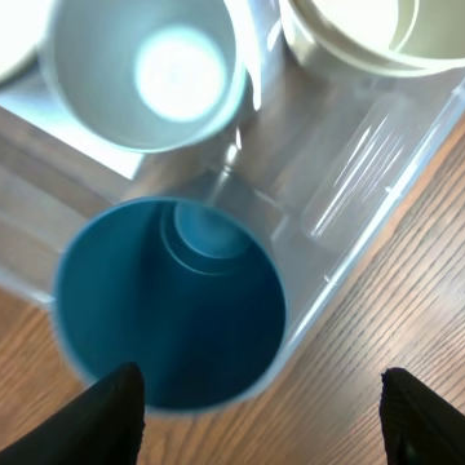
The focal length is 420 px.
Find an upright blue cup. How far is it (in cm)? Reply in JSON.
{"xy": [172, 304], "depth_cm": 25.5}
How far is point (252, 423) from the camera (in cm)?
38.3
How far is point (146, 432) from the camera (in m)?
0.384
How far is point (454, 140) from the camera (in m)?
0.315
